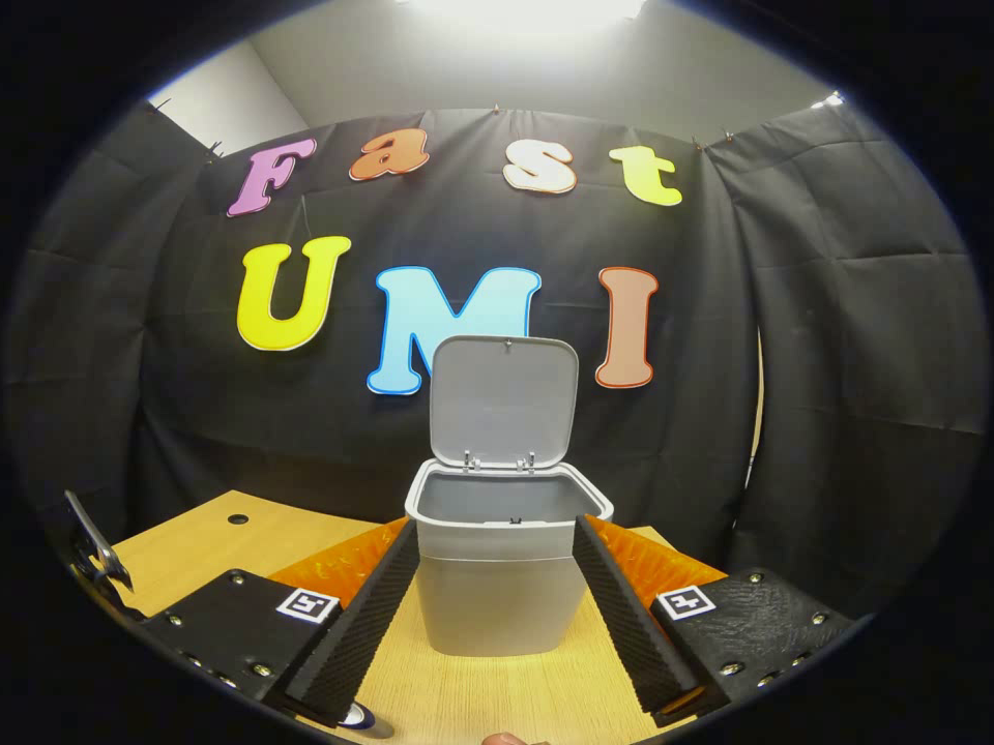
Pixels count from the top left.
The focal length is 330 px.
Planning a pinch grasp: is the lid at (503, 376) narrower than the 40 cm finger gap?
yes
